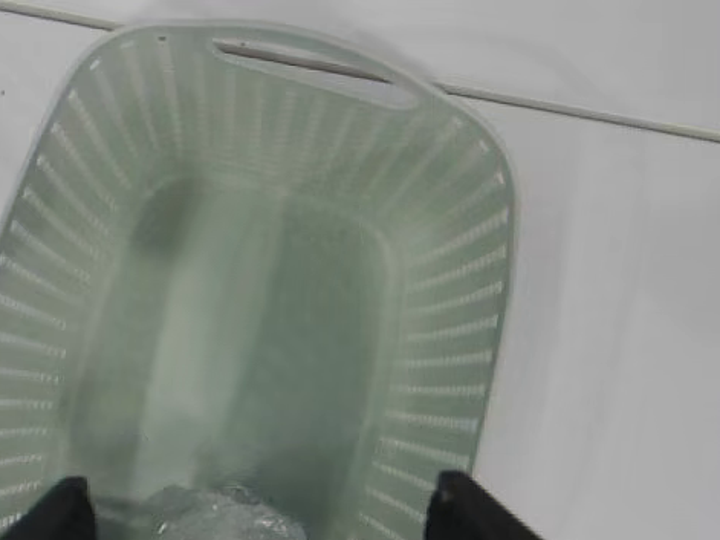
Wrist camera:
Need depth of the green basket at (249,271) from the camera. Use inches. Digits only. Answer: 12.5
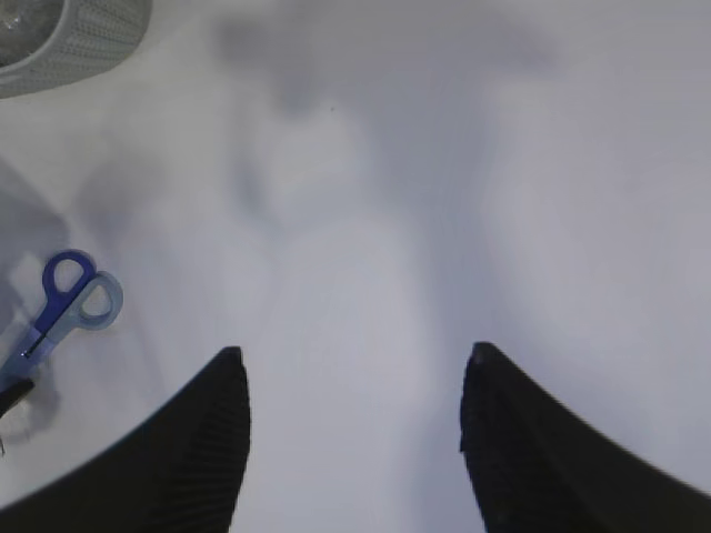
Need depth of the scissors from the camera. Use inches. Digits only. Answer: 13.0
